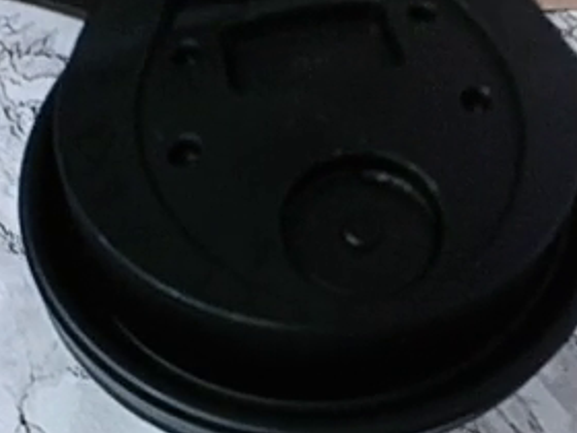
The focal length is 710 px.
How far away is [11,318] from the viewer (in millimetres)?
205

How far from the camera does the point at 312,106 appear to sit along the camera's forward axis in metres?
0.09

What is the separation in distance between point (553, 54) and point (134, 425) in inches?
5.83

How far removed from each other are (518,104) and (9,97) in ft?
0.73

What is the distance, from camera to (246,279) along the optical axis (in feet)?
0.25

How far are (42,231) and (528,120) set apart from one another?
0.211ft

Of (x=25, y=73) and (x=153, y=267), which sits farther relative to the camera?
(x=25, y=73)

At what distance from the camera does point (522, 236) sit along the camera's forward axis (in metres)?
0.08

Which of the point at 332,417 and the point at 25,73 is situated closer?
the point at 332,417

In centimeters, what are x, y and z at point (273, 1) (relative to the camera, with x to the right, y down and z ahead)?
(-0.2, -3.1, 9.9)

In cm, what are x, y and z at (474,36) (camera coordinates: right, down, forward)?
(2.6, -2.5, 9.4)

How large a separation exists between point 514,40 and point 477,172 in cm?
2.2

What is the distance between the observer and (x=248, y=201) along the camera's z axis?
8.3cm

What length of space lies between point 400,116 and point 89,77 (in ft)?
0.14

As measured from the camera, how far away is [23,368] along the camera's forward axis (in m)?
0.20

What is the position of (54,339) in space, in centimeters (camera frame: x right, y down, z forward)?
(-7.0, 3.6, 20.2)

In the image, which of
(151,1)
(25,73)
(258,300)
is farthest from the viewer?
(25,73)

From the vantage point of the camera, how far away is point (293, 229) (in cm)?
8.2

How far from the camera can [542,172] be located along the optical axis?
0.271ft

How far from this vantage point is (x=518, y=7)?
0.10 m

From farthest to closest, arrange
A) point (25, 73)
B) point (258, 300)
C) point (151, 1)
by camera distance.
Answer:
point (25, 73), point (151, 1), point (258, 300)

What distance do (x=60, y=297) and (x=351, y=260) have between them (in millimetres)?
37
